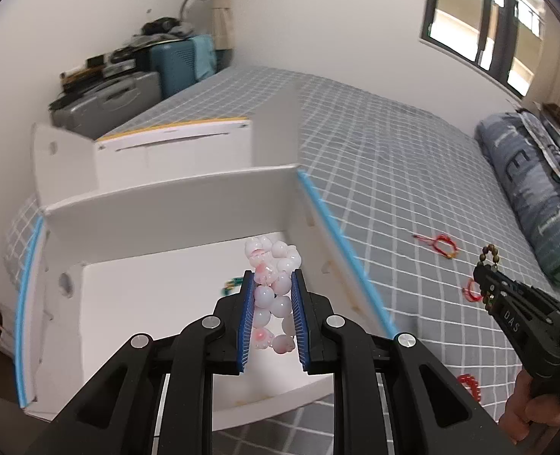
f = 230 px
Looking at point 402,78 and point 187,135, what sits nearer the lens is point 187,135.
Along the camera's viewing axis, point 96,141 is 0.352m out.
The estimated depth of point 215,405 from the camera is 0.193m.
Seen from the camera, point 187,178 lies at a depth of 0.236m.
Of point 444,276 and point 175,116, the lower depth value goes to point 444,276.
